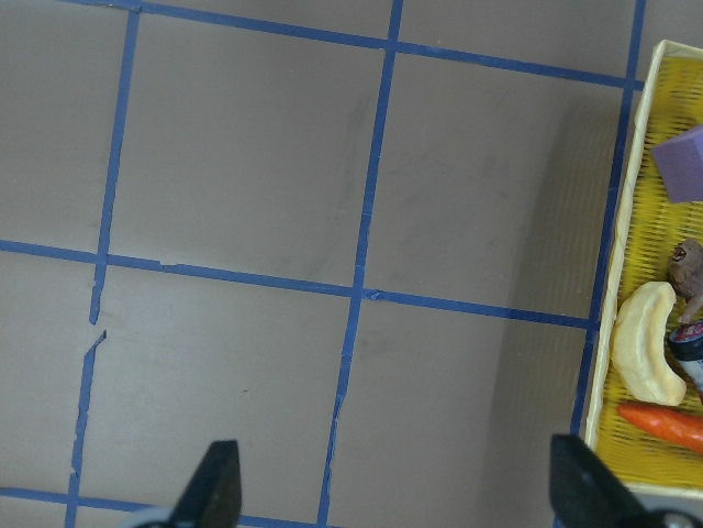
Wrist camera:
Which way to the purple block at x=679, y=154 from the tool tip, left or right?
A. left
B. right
B
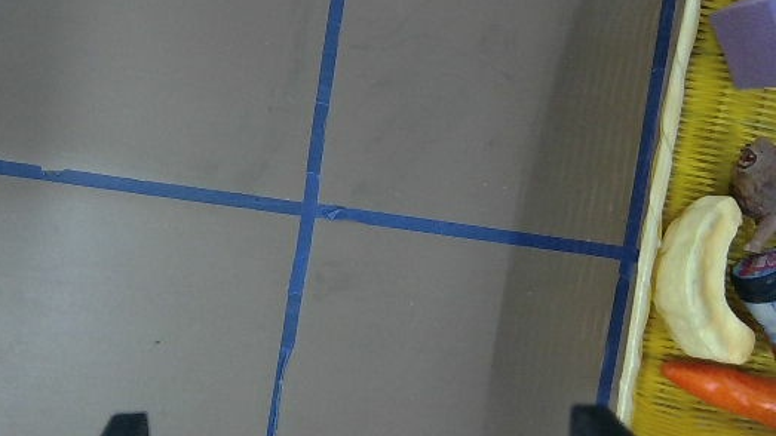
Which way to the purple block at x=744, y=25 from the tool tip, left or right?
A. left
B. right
B
